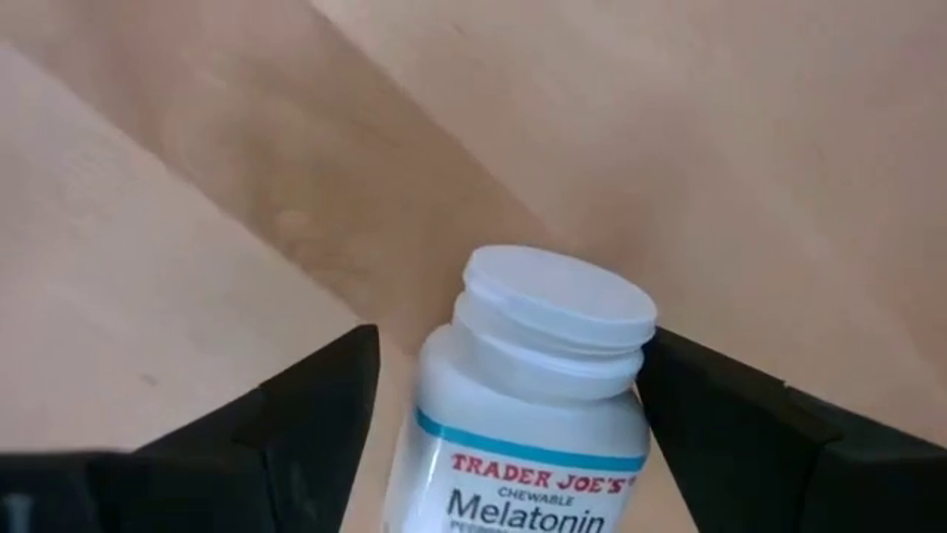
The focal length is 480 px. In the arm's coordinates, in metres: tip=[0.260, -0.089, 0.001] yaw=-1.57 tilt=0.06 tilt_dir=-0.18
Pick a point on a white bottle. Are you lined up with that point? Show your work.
White bottle: pixel (521, 456)
Spot straight below the gripper: (518, 348)
Error right in the image ≈ -0.002 m
Error up in the image ≈ -0.010 m
Image right, in the arm's axes = (cos(yaw), sin(yaw)) = (cos(-1.57), sin(-1.57)) = (0.001, -1.000)
Image up, in the arm's axes = (-sin(yaw), cos(yaw)) = (1.000, 0.001)
Move = error right * image right + error up * image up = -0.002 * (0.001, -1.000) + (-0.010) * (1.000, 0.001) = (-0.010, 0.002) m
New position = tip + move = (0.260, -0.089) + (-0.010, 0.002) = (0.250, -0.087) m
Length of the move = sqrt((-0.010)^2 + 0.002^2) = 0.010 m
Lined up (within 0.02 m)? 0.010 < 0.02, so yes
